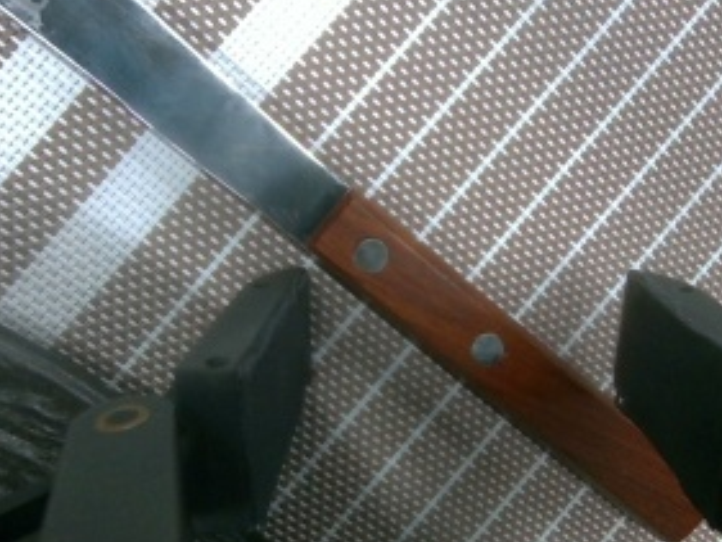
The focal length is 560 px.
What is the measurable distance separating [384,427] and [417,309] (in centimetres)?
2.7

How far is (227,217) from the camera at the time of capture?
0.335ft

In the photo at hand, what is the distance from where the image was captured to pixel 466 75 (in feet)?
0.34

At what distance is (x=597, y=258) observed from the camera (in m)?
0.11

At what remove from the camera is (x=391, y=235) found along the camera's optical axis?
96 mm

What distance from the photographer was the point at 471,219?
4.16 inches

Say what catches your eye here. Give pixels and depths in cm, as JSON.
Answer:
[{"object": "woven striped placemat", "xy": [664, 124], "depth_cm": 10.7}, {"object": "knife", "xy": [384, 268], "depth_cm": 9.6}]

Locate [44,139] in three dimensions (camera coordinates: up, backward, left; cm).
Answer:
(2.2, -9.8, 5.3)

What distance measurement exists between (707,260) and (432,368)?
63 mm

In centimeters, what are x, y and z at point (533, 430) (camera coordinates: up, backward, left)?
(-3.0, -10.3, -3.3)

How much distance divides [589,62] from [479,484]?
87 millimetres

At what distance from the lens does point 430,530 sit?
0.373ft

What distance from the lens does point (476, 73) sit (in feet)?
0.34

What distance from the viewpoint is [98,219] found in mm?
100

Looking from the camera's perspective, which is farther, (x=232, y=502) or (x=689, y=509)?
(x=689, y=509)

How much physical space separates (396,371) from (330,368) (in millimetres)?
13

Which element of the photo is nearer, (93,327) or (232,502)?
(232,502)
